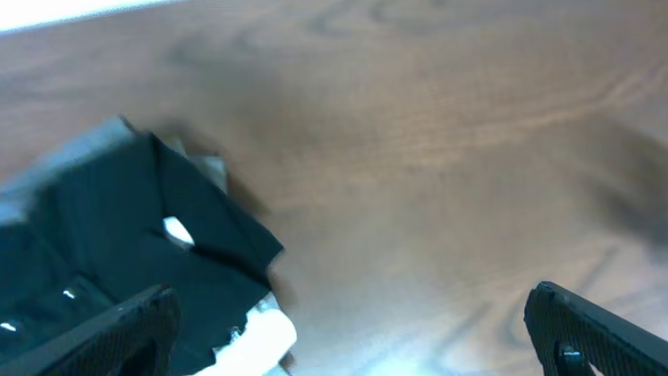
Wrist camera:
Please say if the black fabric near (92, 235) is on the left or right of the tool.
=> left
